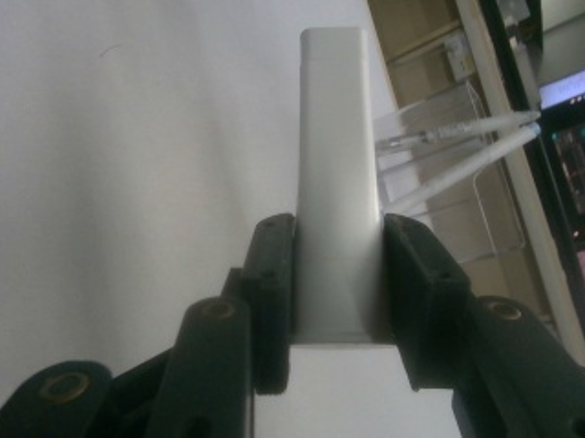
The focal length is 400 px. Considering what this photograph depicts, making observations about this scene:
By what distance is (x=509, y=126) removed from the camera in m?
0.353

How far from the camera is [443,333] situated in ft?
0.211

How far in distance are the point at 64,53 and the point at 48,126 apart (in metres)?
0.032

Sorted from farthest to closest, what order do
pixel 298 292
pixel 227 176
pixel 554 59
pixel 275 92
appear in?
1. pixel 554 59
2. pixel 275 92
3. pixel 227 176
4. pixel 298 292

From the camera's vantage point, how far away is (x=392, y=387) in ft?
0.925

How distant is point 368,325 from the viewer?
7.4 cm

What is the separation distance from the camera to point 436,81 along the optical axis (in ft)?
5.252

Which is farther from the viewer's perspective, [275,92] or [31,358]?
[275,92]

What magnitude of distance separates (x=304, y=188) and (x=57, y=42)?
12.1 cm

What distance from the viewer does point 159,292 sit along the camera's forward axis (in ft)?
0.497

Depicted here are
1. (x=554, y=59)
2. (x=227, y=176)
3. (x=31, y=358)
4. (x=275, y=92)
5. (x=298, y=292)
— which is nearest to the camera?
(x=298, y=292)

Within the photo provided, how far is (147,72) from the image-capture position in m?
0.176

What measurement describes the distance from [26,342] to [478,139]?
0.897ft

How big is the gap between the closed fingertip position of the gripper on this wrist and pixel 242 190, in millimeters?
104

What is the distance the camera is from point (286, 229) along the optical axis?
86 mm

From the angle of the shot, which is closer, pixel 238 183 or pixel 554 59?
pixel 238 183

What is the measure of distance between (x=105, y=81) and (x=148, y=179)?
4.2cm

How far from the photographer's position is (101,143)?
149 millimetres

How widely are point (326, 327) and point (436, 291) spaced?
22 mm

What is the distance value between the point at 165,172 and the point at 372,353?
187 mm

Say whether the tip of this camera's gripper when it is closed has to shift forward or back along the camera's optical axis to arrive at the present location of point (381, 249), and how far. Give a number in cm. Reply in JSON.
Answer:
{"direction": "back", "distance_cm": 3.1}

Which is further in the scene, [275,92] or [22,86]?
[275,92]

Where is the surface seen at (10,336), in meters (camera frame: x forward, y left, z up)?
(0.110, 0.077, -0.032)

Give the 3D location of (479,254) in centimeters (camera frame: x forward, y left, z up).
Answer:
(27.7, -13.2, -2.5)

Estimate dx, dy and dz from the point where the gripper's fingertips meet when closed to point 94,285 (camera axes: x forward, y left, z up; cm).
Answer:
(2.0, 7.7, -1.5)

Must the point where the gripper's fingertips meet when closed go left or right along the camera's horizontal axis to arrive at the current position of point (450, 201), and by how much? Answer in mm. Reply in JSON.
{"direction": "right", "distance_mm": 103}

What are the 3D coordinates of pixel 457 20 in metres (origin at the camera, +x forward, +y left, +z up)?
(1.460, -0.618, 0.741)
